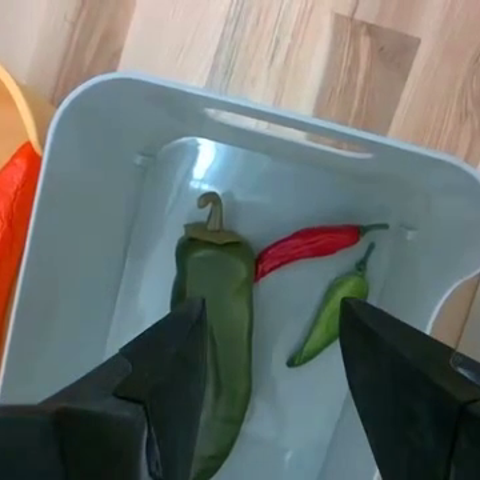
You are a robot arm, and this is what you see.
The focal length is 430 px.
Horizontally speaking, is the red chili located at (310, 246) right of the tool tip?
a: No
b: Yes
b
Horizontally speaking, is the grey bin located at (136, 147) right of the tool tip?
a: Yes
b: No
b
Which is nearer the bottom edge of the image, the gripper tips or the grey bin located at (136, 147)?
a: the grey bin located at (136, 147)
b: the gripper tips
b
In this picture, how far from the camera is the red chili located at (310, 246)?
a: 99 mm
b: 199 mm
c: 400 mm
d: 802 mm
b
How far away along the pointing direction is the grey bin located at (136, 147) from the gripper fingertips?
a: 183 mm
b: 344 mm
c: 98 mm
c
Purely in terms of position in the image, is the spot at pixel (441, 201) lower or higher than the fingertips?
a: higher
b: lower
a
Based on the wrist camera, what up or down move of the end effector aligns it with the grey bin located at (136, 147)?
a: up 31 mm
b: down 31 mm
a
